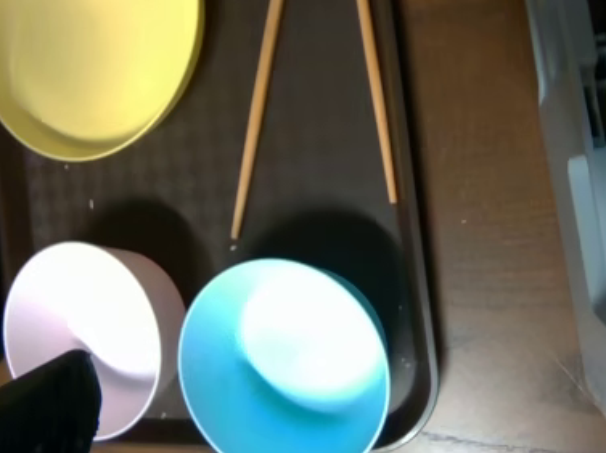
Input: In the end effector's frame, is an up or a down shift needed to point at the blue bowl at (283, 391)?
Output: It's down in the gripper's frame.
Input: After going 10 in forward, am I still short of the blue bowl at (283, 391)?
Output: no
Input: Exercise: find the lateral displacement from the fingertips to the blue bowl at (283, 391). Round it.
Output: Something like 4 cm left.
